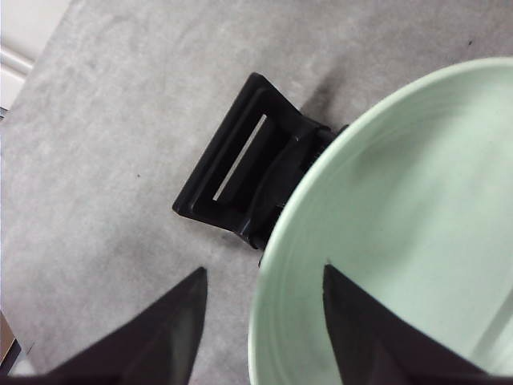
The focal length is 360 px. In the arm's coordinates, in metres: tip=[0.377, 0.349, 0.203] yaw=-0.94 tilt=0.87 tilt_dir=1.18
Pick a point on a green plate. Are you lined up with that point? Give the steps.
Green plate: at (403, 204)
Spot straight below the gripper: (274, 280)
Offset right in the picture ≈ 0.038 m
Offset up in the picture ≈ 0.038 m
Picture right, in the arm's axes = (cos(yaw), sin(yaw)) = (cos(-0.94), sin(-0.94)) = (0.590, -0.808)
Picture up, in the arm's axes = (-sin(yaw), cos(yaw)) = (0.808, 0.590)
Move = offset right × picture right + offset up × picture up = 0.038 × (0.590, -0.808) + 0.038 × (0.808, 0.590) = (0.053, -0.008) m
Goal = tip + move = (0.377, 0.349) + (0.053, -0.008) = (0.430, 0.341) m
Length of the move = √(0.053² + (-0.008)²) = 0.054 m
Lined up (within 0.02 m)? 0.054 ≥ 0.02, so no
